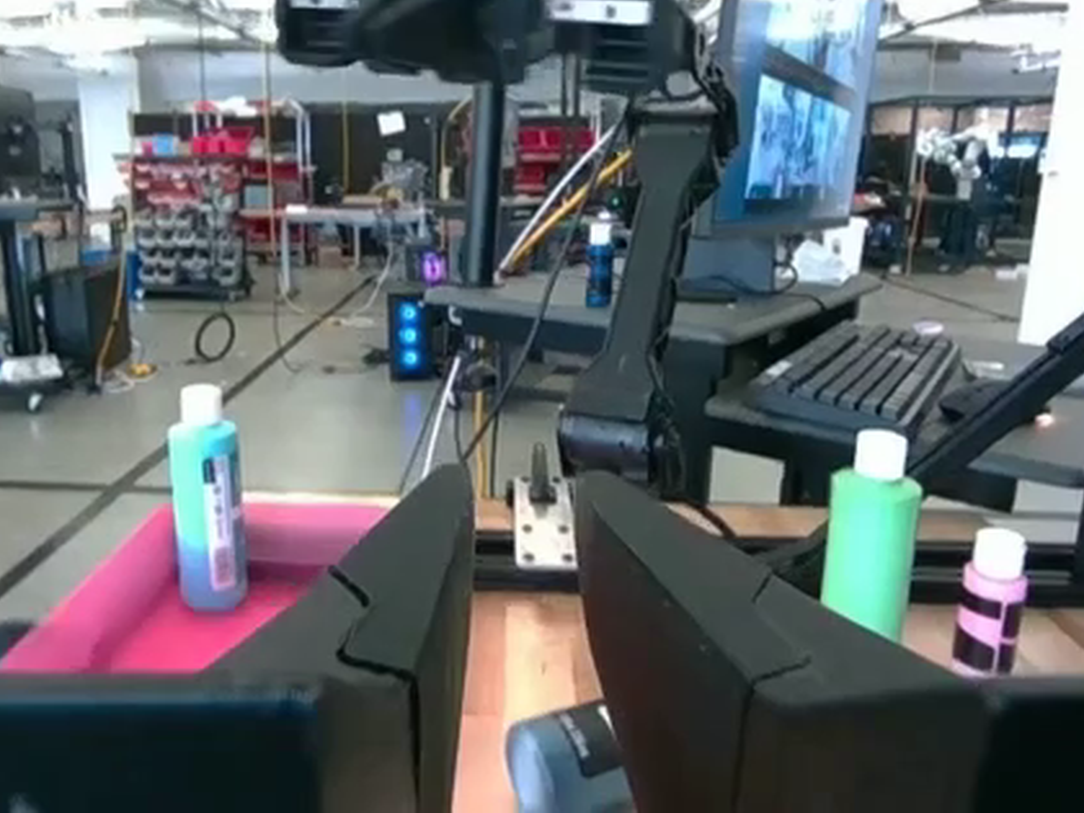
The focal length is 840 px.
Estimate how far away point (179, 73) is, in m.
5.308
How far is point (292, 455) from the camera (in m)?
3.256
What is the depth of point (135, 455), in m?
3.240
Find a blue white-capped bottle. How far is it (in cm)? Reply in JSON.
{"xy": [207, 496], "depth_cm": 59.0}
